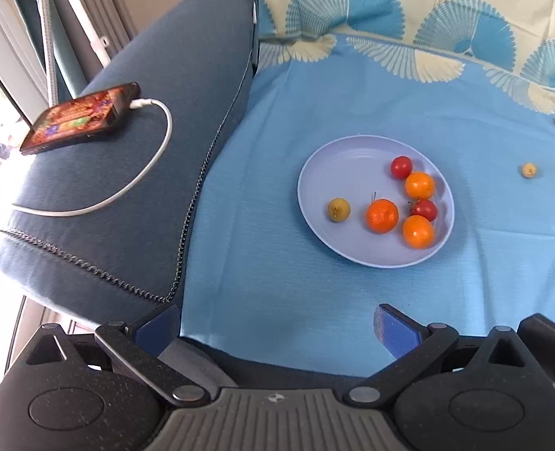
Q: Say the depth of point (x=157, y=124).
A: 26.6 cm.
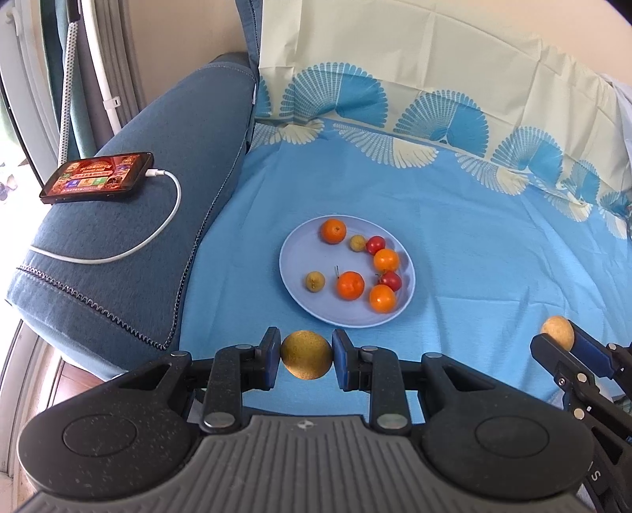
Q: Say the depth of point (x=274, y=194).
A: 49.6 cm.
